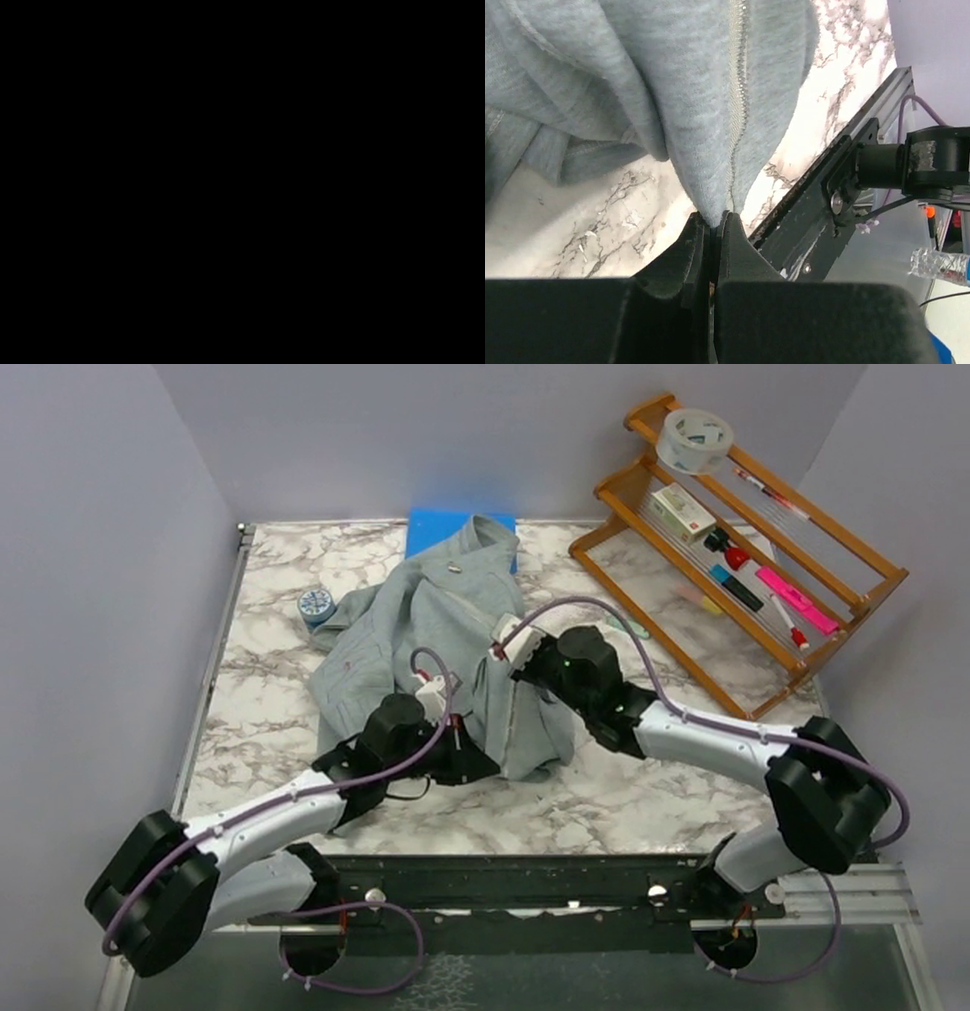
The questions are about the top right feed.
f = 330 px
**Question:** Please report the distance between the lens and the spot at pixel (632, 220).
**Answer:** Approximately 22.4 centimeters.

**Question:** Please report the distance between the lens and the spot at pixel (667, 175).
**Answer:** Approximately 24.4 centimeters.

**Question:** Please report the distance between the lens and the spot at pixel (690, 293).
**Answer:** Approximately 6.6 centimeters.

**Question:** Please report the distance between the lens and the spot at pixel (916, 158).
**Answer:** Approximately 38.6 centimeters.

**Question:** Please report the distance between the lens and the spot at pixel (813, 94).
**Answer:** Approximately 39.1 centimeters.

